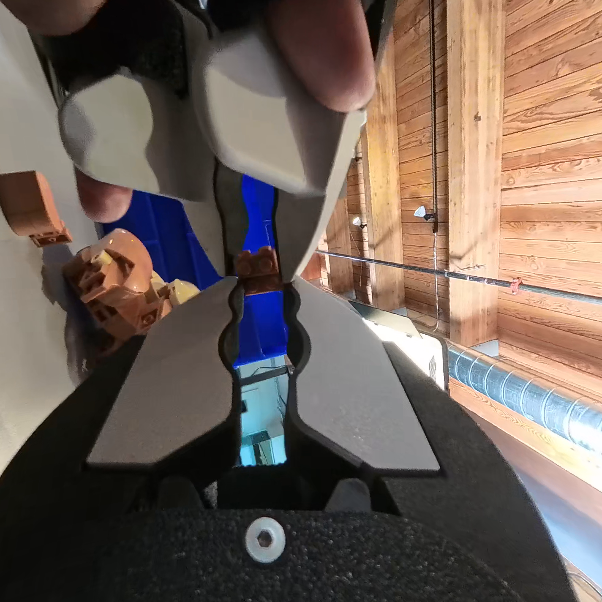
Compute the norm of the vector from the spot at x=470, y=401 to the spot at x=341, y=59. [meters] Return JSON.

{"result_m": 3.20}

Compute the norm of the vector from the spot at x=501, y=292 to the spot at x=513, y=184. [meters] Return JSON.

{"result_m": 0.88}

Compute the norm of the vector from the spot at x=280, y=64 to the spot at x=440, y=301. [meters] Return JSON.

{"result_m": 3.98}

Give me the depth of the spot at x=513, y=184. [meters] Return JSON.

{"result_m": 2.78}

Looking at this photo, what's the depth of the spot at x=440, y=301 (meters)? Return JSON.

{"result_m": 3.79}

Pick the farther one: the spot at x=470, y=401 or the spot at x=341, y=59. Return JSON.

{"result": "spot at x=470, y=401"}

